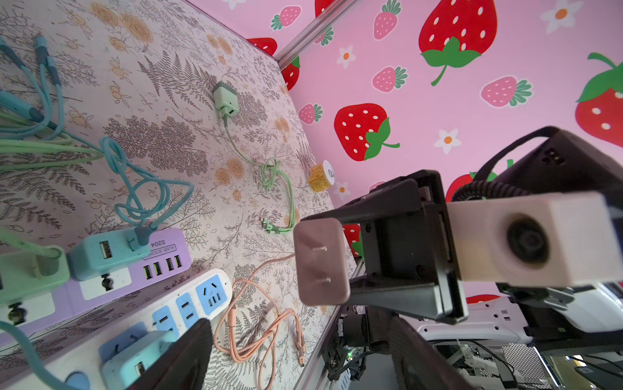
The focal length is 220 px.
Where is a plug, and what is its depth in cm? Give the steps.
Pixel: (104, 252)
Opposite edges: (102, 233), (113, 271)
Span in the image = √((113 − 102)² + (271 − 233)²) = 40 px
Real span ≈ 2.8 cm
Depth = focal length × real span ÷ span in the image = 220 × 2.8 ÷ 40 = 15.4 cm
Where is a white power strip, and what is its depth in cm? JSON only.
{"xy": [81, 358], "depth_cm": 16.8}
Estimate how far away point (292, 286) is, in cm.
44.2
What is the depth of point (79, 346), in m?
0.170
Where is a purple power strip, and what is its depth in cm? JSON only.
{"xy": [167, 241], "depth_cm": 24.6}
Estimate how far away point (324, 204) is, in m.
0.691
